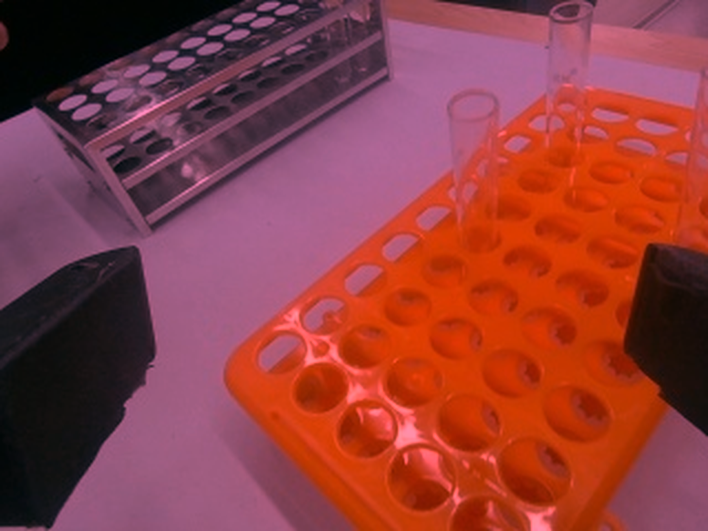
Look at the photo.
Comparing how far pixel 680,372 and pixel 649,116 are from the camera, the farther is pixel 649,116.
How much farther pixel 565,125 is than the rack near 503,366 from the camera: 2.2 inches.
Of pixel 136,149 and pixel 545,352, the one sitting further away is pixel 136,149.
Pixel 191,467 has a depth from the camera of 8.0 inches.
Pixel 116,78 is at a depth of 12.7 inches.
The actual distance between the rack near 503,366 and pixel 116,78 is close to 12.2 inches.
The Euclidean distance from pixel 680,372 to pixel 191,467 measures 7.4 inches.
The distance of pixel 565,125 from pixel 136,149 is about 9.7 inches.
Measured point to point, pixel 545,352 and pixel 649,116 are 6.1 inches apart.
